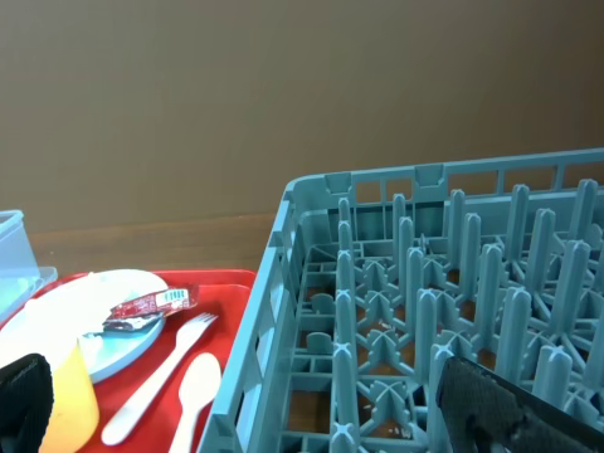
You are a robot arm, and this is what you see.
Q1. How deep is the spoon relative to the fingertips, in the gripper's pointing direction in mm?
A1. About 182 mm

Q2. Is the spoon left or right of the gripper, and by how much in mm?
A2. 36 mm to the left

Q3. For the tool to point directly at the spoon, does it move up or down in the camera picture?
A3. Down

